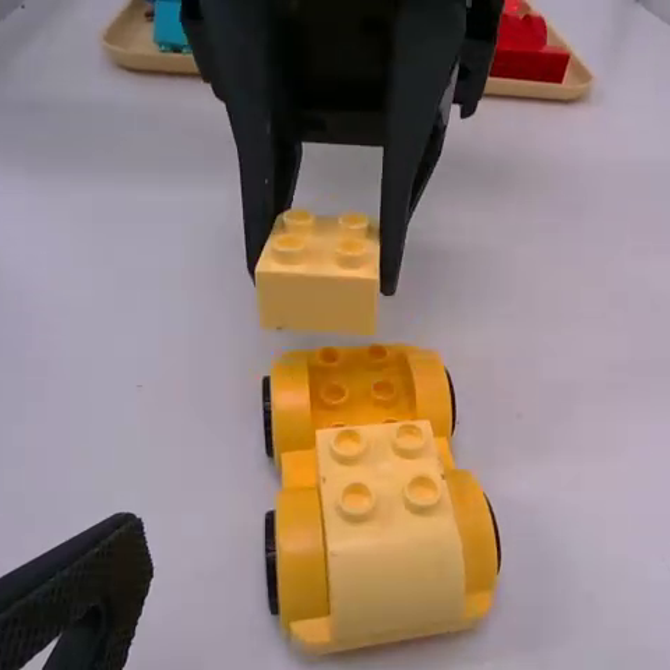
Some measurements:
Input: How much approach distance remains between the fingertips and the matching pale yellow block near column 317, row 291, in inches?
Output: 2.5 in
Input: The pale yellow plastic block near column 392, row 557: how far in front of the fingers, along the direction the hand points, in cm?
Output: 2.1 cm
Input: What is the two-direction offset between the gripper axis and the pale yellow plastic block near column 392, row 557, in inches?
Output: left by 0.2 in, down by 1.0 in
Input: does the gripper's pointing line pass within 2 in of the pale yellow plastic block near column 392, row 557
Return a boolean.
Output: true
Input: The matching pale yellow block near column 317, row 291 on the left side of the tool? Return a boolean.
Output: true
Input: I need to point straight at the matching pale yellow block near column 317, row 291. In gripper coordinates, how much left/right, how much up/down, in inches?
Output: left by 0.9 in, up by 0.9 in
